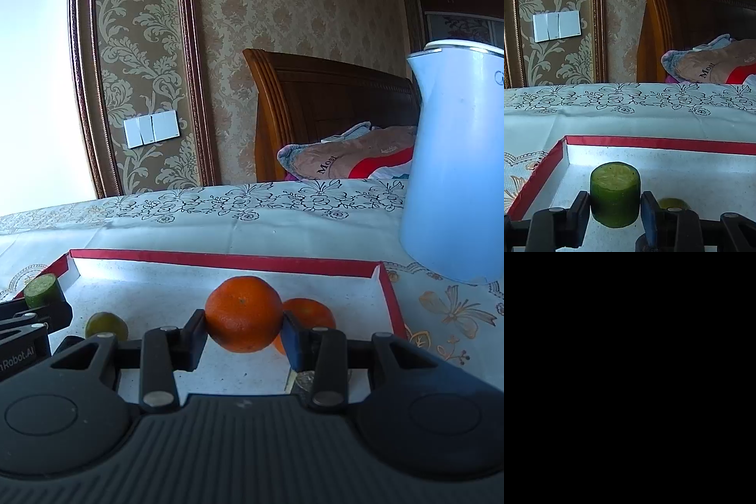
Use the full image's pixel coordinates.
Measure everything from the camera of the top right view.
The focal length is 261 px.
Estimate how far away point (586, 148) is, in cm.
26.0
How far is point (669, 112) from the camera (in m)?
0.39
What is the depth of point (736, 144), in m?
0.25
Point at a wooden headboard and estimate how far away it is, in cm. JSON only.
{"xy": [698, 18], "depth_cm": 121.0}
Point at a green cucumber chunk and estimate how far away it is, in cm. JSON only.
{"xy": [615, 199], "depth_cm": 14.1}
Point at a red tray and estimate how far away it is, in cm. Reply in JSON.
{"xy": [687, 143], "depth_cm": 25.3}
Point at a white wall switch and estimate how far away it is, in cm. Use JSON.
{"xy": [556, 25], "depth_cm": 76.9}
